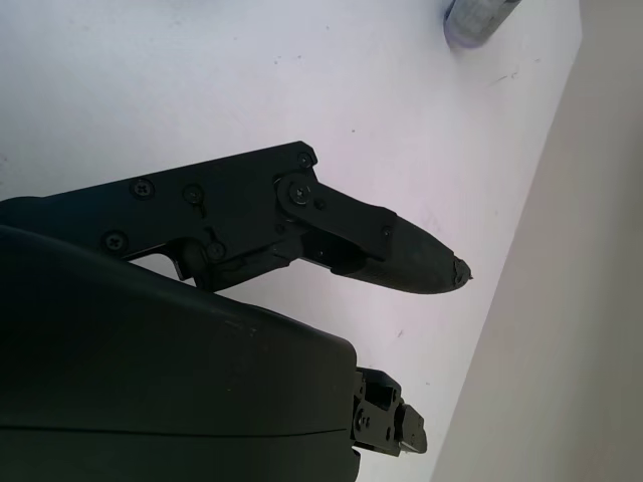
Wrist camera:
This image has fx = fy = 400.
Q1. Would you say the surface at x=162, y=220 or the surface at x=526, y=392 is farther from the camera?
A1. surface at x=526, y=392

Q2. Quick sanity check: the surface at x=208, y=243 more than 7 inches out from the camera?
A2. no

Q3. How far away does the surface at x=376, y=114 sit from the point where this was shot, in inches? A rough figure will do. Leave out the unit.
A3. 13

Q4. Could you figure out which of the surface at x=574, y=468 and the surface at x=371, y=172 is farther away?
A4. surface at x=574, y=468

